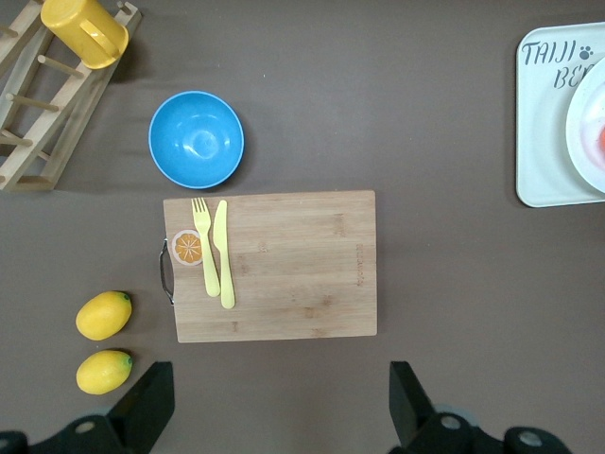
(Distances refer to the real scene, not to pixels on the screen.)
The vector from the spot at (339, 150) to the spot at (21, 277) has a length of 22.0 inches.
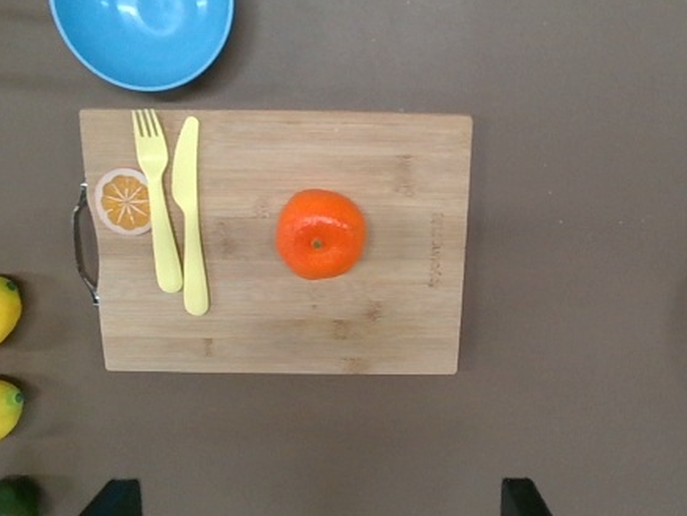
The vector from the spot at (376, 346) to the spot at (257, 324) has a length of 4.4 inches.
